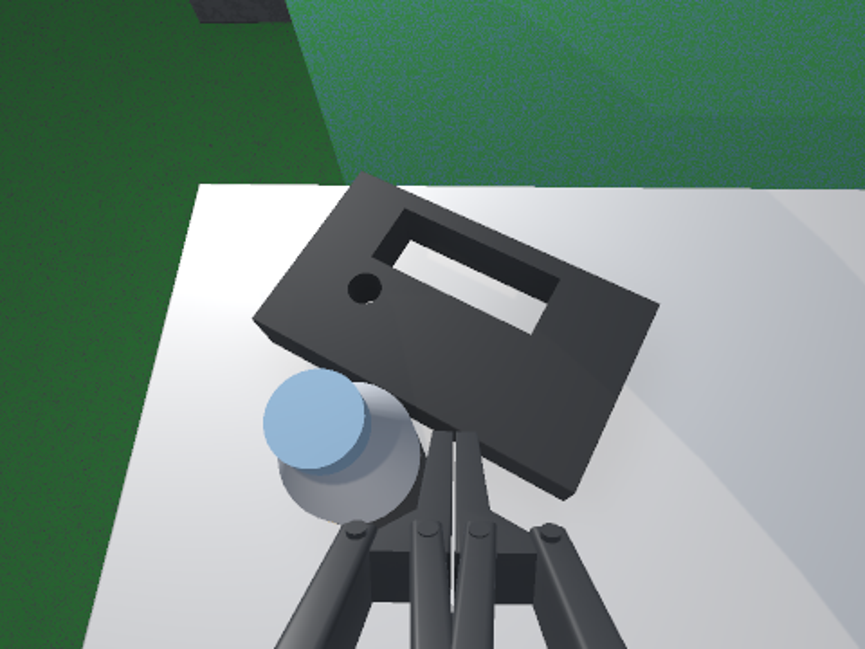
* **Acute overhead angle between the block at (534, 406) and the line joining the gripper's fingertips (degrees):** 28 deg
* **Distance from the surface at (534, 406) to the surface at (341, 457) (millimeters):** 151 mm
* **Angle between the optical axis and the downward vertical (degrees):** 23 deg
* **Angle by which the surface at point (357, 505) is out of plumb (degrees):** 22 deg
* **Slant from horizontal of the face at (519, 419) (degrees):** 0 deg
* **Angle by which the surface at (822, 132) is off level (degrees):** 90 deg
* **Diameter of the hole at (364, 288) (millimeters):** 20 mm
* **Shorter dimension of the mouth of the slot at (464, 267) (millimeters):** 39 mm
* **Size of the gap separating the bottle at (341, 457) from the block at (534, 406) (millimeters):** 14 mm
